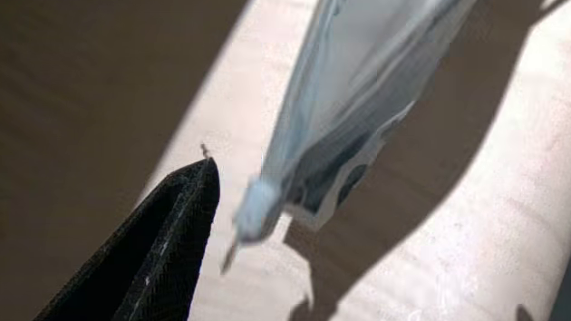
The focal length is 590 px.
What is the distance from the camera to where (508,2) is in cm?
31.0

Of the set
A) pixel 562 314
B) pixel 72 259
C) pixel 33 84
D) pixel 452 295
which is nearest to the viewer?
pixel 452 295

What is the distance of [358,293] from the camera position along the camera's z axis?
273mm

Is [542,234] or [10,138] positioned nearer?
[542,234]

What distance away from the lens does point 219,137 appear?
31.3 centimetres

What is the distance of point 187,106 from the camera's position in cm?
32.2

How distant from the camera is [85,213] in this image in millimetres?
311

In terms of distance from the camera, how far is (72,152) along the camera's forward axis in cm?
32.5

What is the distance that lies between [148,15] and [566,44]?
0.228 metres

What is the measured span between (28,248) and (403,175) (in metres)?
0.189

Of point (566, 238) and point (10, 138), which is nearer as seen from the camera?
point (566, 238)

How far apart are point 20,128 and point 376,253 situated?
0.199 m

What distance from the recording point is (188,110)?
322 millimetres

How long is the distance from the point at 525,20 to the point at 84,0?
0.244 m

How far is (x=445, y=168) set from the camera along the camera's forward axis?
11.24 inches

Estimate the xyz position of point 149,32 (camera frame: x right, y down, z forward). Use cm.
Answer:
(-7.2, -6.9, 34.2)

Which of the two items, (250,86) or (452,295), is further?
(250,86)

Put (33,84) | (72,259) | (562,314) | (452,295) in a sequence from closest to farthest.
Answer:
(452,295) → (72,259) → (33,84) → (562,314)

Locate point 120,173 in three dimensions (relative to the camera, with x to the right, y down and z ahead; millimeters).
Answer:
(-82, 7, 315)

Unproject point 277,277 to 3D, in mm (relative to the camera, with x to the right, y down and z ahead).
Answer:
(-3, 56, 282)

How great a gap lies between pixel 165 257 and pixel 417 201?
7.79 inches

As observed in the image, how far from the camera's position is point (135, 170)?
0.315 m

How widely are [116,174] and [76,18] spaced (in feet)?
0.321
